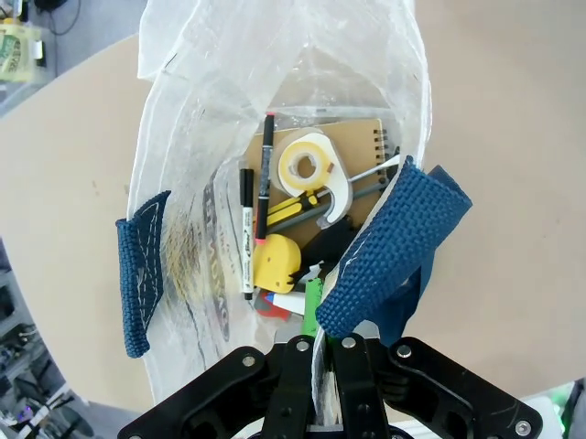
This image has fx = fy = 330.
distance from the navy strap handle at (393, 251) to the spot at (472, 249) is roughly 28 centimetres
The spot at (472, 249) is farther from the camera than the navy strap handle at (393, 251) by 22 centimetres.
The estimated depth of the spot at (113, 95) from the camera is 39 centimetres.
